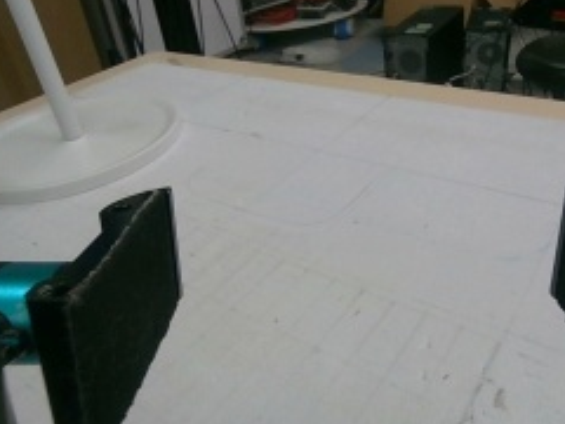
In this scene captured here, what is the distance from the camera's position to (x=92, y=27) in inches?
84.86

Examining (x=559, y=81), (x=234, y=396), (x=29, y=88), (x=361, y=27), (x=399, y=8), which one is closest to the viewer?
(x=234, y=396)

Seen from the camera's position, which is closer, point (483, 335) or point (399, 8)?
point (483, 335)

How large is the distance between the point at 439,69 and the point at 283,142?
1.550 m

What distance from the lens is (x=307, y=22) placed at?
9.863 ft

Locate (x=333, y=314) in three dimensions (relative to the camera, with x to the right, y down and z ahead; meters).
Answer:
(0.028, 0.056, 0.282)

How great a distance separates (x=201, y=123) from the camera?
0.529 metres

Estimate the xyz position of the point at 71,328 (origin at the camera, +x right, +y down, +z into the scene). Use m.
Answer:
(-0.025, 0.014, 0.063)

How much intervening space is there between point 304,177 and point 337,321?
6.21 inches

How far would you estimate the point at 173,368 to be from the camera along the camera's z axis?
26.7 centimetres

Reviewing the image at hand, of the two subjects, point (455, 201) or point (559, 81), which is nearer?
point (455, 201)

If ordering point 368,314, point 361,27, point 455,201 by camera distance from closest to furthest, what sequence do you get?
point 368,314 → point 455,201 → point 361,27

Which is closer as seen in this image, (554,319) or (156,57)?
(554,319)

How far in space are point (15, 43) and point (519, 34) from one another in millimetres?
2317

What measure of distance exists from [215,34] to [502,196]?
2.375 m

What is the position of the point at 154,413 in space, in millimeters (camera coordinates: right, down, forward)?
(-60, 95, 247)

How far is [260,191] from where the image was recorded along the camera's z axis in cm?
40.0

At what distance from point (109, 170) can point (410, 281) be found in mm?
280

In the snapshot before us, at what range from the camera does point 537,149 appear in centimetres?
39.3

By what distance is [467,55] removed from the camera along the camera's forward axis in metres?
1.765

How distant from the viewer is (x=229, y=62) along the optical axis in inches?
27.53

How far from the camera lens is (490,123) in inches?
17.28

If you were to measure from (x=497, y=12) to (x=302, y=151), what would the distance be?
171.0 cm
